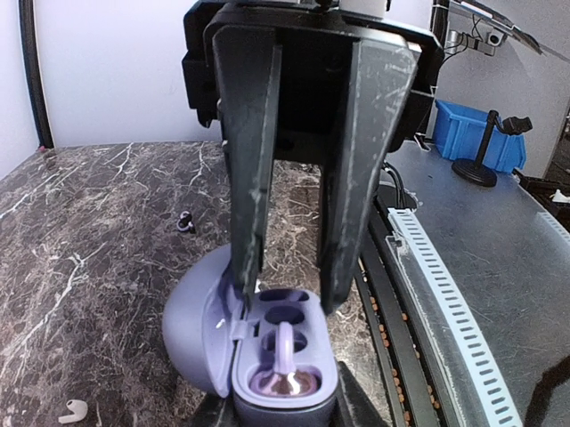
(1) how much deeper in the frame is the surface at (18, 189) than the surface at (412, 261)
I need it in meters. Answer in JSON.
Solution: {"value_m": 0.105}
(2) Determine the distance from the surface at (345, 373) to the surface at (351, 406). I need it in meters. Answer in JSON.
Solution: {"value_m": 0.017}
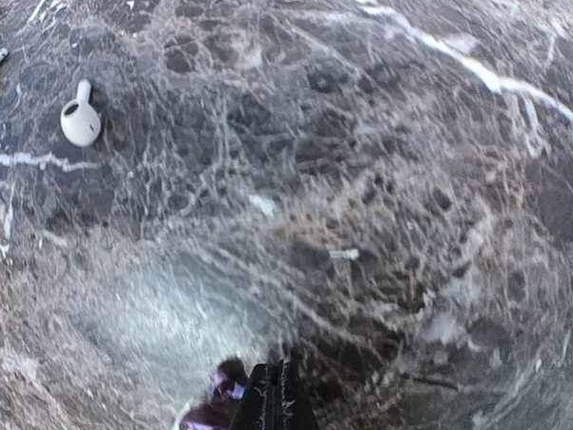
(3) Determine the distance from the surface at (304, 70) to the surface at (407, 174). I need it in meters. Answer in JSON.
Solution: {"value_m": 0.048}
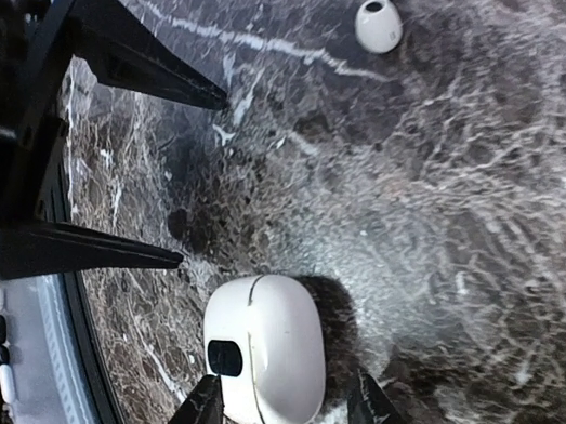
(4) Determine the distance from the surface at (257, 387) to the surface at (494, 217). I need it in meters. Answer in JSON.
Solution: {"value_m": 0.084}
